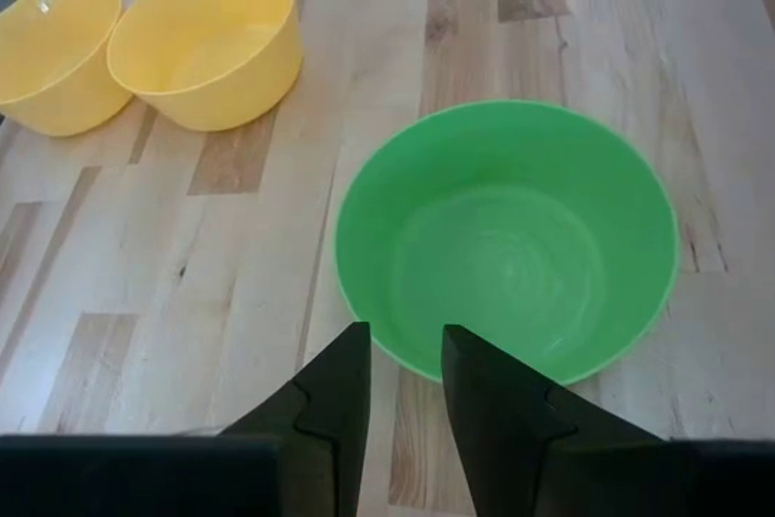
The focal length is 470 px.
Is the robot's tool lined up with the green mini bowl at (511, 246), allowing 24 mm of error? No
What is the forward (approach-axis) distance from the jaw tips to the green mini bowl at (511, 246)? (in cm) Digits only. 10.4
